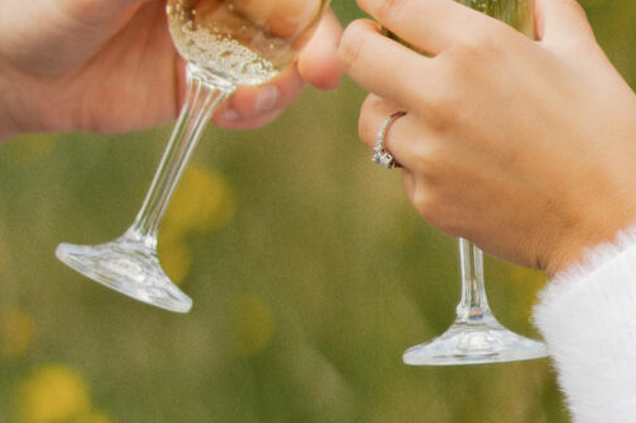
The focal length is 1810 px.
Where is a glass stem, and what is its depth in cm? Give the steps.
Position in the image: (176, 155)
Edge pixels: (139, 239), (207, 85)
Span in pixels = √((207 - 139)² + (239 - 85)²) = 168 px
Actual span ≈ 6.9 cm
Distance from the camera = focal length × actual span / span in pixels = 1810 × 6.9 / 168 = 74.3 cm
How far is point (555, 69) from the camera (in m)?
0.616
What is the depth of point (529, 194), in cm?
60.8
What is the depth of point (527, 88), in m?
0.609
